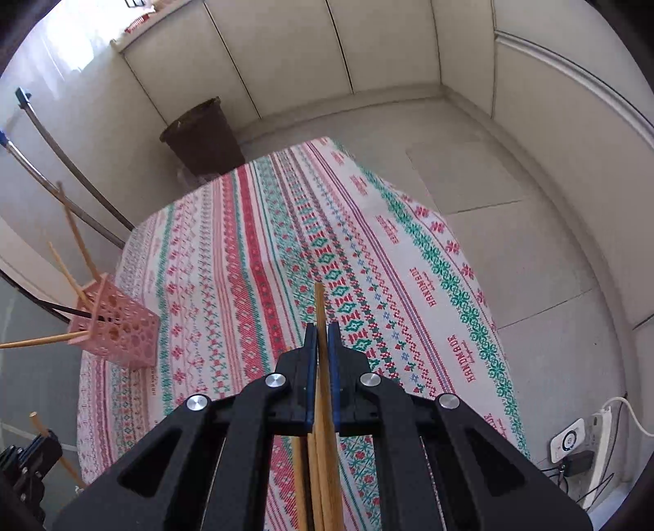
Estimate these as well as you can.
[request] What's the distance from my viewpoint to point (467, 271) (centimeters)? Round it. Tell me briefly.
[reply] The range from the camera to point (467, 271) is 21 centimeters.
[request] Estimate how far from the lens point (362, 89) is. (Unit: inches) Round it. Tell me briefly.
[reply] Point (362, 89) appears at a camera distance of 33 inches.
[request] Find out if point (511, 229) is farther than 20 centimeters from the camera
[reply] yes
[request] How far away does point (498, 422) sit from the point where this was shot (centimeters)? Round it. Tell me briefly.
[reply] Looking through the camera, point (498, 422) is about 13 centimeters away.
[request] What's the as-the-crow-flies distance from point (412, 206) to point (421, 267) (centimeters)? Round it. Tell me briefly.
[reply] The distance from point (412, 206) to point (421, 267) is 8 centimeters.
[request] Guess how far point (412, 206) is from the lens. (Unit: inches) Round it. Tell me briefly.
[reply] Point (412, 206) appears at a camera distance of 10 inches.
